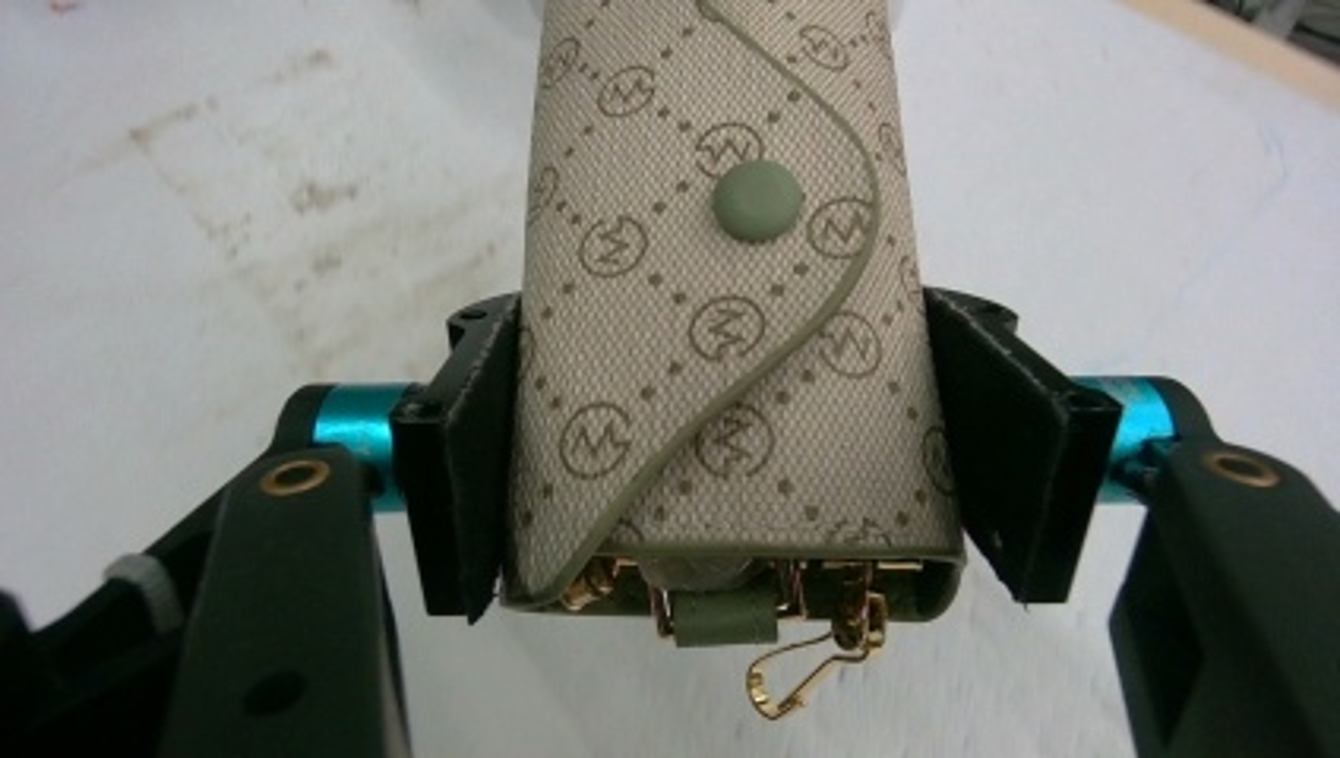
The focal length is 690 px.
Give your best guess for how wide the green snap button located at 756,197 is. In mm, please. Roughly is fine. Write numbers in words.
Answer: Twelve millimetres
How far into the scene is the green snap button located at 756,197, counting from the camera in mm? Roughly is fine. Write numbers in words.
Answer: Ninety-three millimetres
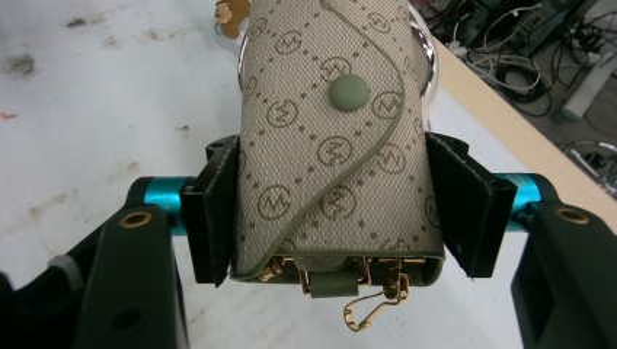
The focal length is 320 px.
How far into the scene is the green snap button located at 348,90, counting from the camera in mm? Roughly is fine. Write numbers in words.
Answer: Ninety-four millimetres
